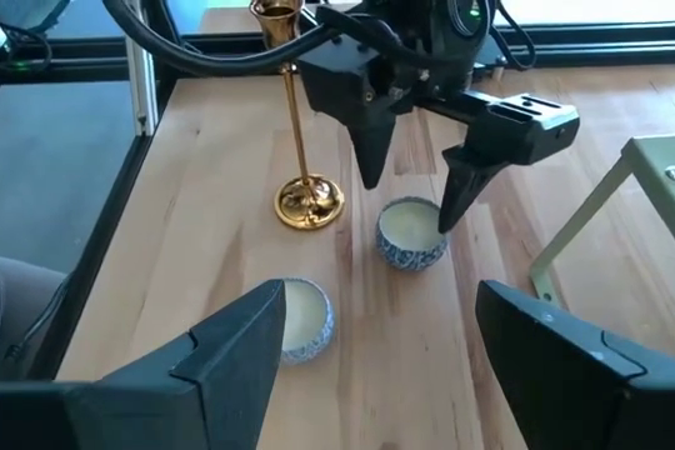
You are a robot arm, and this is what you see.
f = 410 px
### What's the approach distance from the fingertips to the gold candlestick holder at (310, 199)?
10.7 inches.

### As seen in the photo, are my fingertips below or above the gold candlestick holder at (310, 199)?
The fingertips appear below the gold candlestick holder at (310, 199) in the photo.

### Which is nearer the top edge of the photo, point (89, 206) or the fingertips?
Point (89, 206) is nearer the top of the photo than the fingertips.

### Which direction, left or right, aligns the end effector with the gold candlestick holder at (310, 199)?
That's left.

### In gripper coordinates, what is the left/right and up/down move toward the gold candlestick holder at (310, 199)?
It's 2.0 inches left and 2.2 inches down in the gripper's frame.

